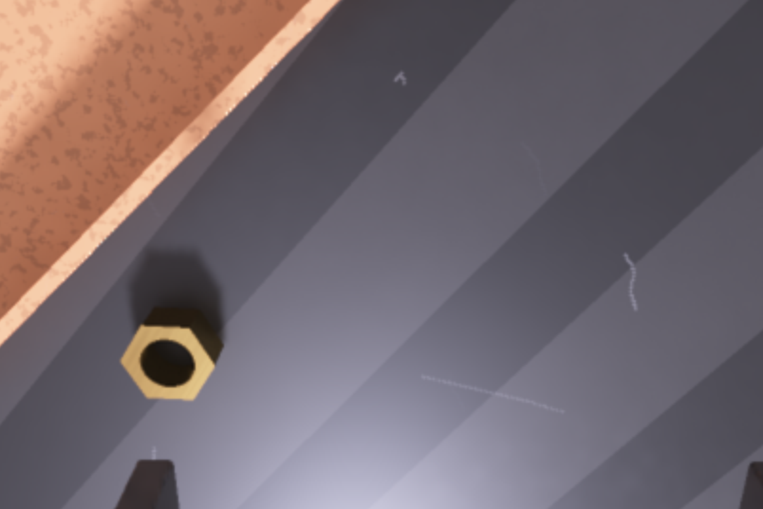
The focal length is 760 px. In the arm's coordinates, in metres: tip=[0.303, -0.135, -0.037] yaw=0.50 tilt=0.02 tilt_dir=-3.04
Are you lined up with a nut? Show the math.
Nut: pixel (164, 371)
Spot straight below the gripper: (444, 332)
Error right in the image ≈ -0.057 m
Error up in the image ≈ -0.008 m
Image right, in the arm's axes = (cos(yaw), sin(yaw)) = (cos(0.50), sin(0.50)) = (0.878, 0.479)
Image up, in the arm's axes = (-sin(yaw), cos(yaw)) = (-0.479, 0.878)
Move = error right × image right + error up × image up = -0.057 × (0.878, 0.479) + (-0.008) × (-0.479, 0.878) = (-0.046, -0.034) m
Goal = tip + move = (0.303, -0.135) + (-0.046, -0.034) = (0.257, -0.169) m
Distance to move = √((-0.046)² + (-0.034)²) = 0.057 m
Lined up (within 0.02 m)? 0.057 ≥ 0.02, so no
